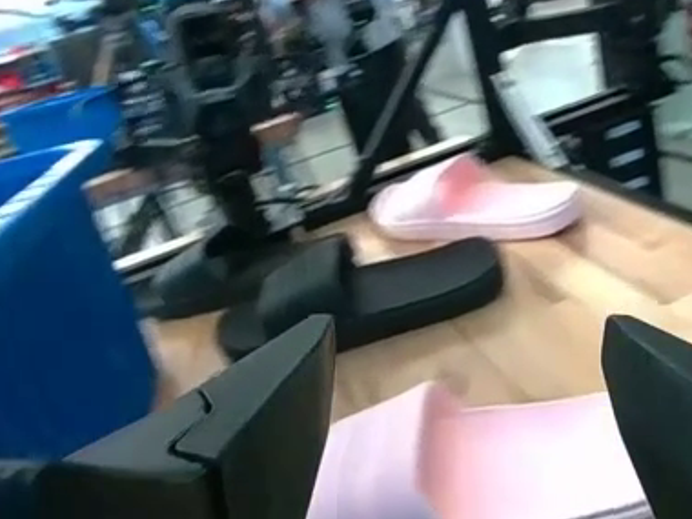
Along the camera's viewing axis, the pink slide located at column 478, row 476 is 0.282 metres out.
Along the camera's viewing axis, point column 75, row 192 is 0.422 metres out.
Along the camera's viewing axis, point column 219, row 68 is 0.574 metres out.
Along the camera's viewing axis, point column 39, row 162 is 0.495 metres out.
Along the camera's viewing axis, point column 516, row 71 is 0.713 metres out.
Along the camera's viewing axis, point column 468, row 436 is 0.307 metres out.
